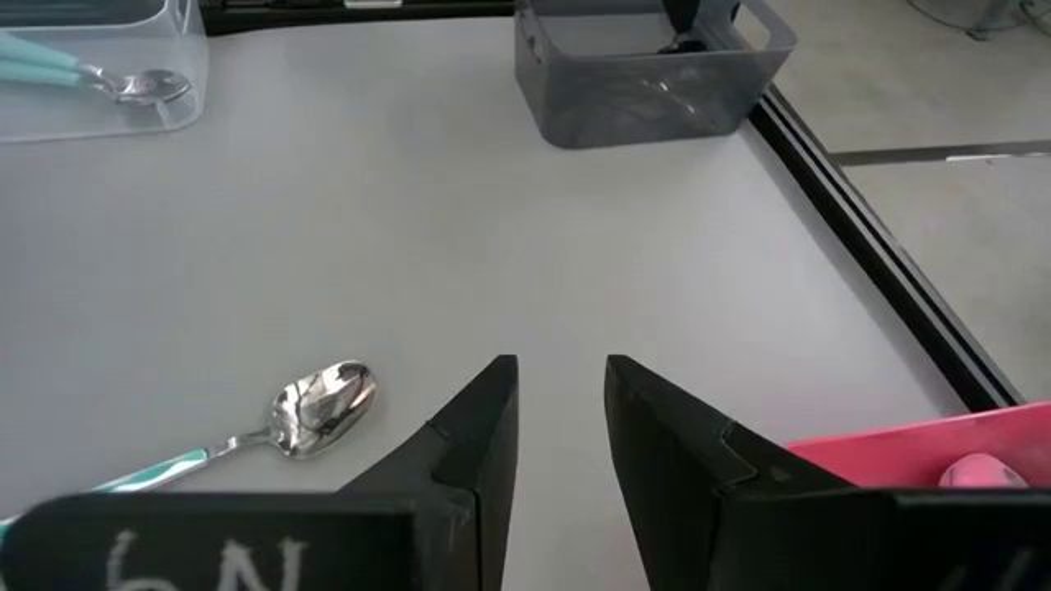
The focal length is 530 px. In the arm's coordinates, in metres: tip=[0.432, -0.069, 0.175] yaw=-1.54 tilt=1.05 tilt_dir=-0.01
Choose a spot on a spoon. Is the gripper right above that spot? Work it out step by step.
Spoon: at (322, 403)
Where the gripper would land: (516, 570)
Offset right in the picture ≈ -0.102 m
Offset up in the picture ≈ 0.072 m
Picture right, in the arm's axes = (cos(yaw), sin(yaw)) = (cos(-1.54), sin(-1.54)) = (0.031, -1.000)
Picture up, in the arm's axes = (-sin(yaw), cos(yaw)) = (1.000, 0.031)
Move = offset right × picture right + offset up × picture up = -0.102 × (0.031, -1.000) + 0.072 × (1.000, 0.031) = (0.069, 0.104) m
New position = tip + move = (0.432, -0.069) + (0.069, 0.104) = (0.501, 0.035) m
Length of the move = √(0.069² + 0.104²) = 0.125 m
Lined up (within 0.02 m)? 0.125 ≥ 0.02, so no
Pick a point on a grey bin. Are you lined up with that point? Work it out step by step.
Grey bin: at (614, 92)
Where the gripper would land: (516, 570)
Offset right in the picture ≈ 0.062 m
Offset up in the picture ≈ 0.299 m
Picture right, in the arm's axes = (cos(yaw), sin(yaw)) = (cos(-1.54), sin(-1.54)) = (0.031, -1.000)
Picture up, in the arm's axes = (-sin(yaw), cos(yaw)) = (1.000, 0.031)
Move = offset right × picture right + offset up × picture up = 0.062 × (0.031, -1.000) + 0.299 × (1.000, 0.031) = (0.301, -0.053) m
New position = tip + move = (0.432, -0.069) + (0.301, -0.053) = (0.733, -0.122) m
Length of the move = √(0.301² + (-0.053)²) = 0.306 m
Lined up (within 0.02 m)? 0.306 ≥ 0.02, so no
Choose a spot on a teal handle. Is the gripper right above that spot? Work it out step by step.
Teal handle: at (35, 50)
Where the gripper would land: (516, 570)
Offset right in the picture ≈ -0.329 m
Offset up in the picture ≈ 0.287 m
Picture right, in the arm's axes = (cos(yaw), sin(yaw)) = (cos(-1.54), sin(-1.54)) = (0.031, -1.000)
Picture up, in the arm's axes = (-sin(yaw), cos(yaw)) = (1.000, 0.031)
Move = offset right × picture right + offset up × picture up = -0.329 × (0.031, -1.000) + 0.287 × (1.000, 0.031) = (0.277, 0.338) m
New position = tip + move = (0.432, -0.069) + (0.277, 0.338) = (0.709, 0.269) m
Length of the move = √(0.277² + 0.338²) = 0.437 m
Lined up (within 0.02 m)? 0.437 ≥ 0.02, so no
